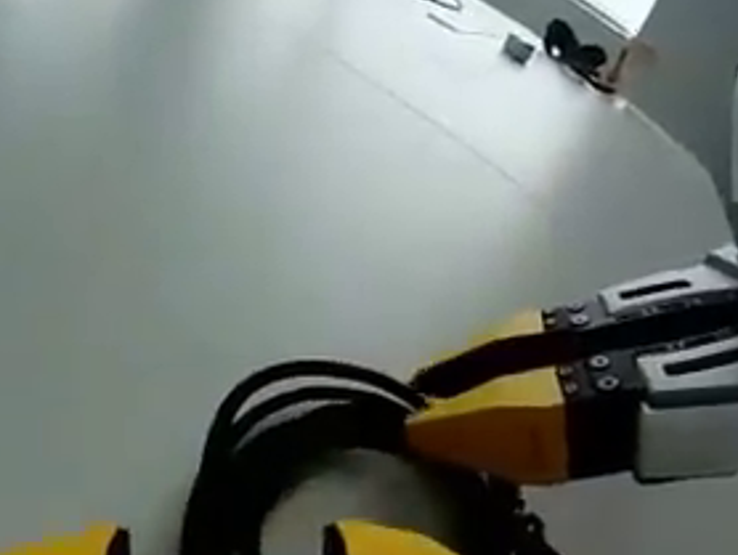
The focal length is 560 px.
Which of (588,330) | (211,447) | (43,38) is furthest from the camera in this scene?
(43,38)

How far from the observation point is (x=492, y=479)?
17.3 centimetres

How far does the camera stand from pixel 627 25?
167.1 centimetres

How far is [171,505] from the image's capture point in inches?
5.33

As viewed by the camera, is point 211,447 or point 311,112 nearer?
point 211,447

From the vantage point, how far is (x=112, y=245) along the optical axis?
0.626 ft

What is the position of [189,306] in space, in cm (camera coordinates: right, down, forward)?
(-6.2, 1.0, 18.8)

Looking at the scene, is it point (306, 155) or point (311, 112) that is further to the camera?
point (311, 112)

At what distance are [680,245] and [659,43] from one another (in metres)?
1.415

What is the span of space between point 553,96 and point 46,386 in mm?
803

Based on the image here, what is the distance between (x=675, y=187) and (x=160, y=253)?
0.847 meters

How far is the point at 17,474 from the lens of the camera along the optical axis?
0.118 metres

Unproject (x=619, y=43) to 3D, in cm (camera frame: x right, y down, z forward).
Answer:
(90.7, -77.4, 167.5)

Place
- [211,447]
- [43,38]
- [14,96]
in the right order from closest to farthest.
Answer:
[211,447] < [14,96] < [43,38]

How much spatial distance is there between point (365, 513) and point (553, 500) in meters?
0.089

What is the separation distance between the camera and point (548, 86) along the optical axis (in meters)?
0.828

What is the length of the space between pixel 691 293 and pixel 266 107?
25.7 cm

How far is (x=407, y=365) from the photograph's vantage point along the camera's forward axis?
0.721 ft

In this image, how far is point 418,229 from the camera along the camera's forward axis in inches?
11.74

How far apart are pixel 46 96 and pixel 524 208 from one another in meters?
0.318

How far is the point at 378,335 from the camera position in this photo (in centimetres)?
22.4

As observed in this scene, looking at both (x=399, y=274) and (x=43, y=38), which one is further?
(x=43, y=38)

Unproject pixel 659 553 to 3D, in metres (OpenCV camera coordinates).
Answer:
(0.144, 0.123, 0.213)
